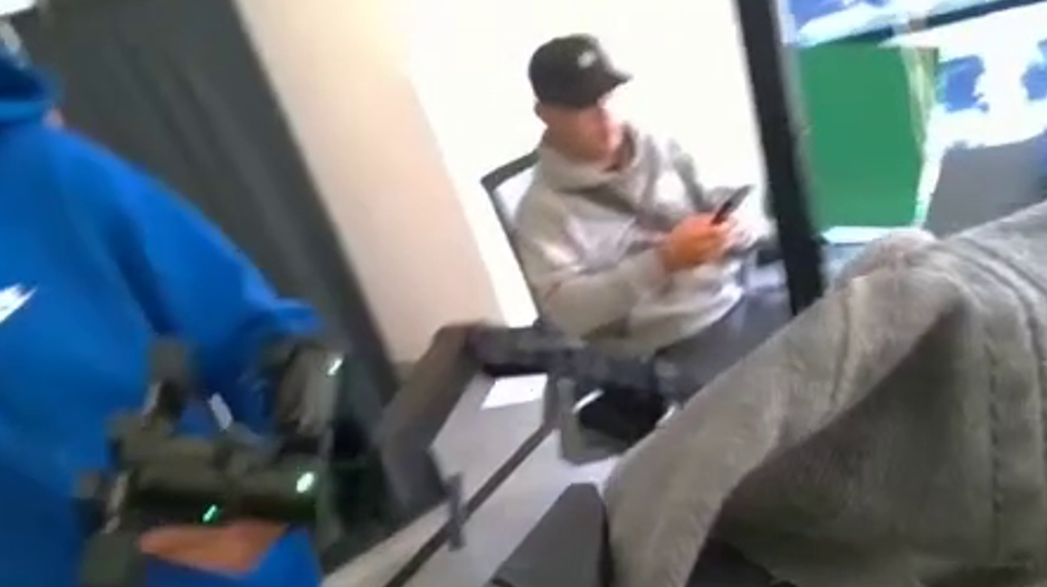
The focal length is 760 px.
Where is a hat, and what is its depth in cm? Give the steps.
Position in the image: (571, 74)
Opposite edges: (538, 95), (602, 51)
Apparent size = √((602 - 538)² + (95 - 51)²) = 78 px
Actual size ≈ 16.2 cm
Depth = focal length × actual size / apparent size = 760 × 16.2 / 78 = 157.8 cm
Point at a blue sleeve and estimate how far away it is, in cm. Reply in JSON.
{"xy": [211, 300], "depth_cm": 71.3}
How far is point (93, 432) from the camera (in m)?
0.62
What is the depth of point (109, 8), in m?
1.86
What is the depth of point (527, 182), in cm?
185.4
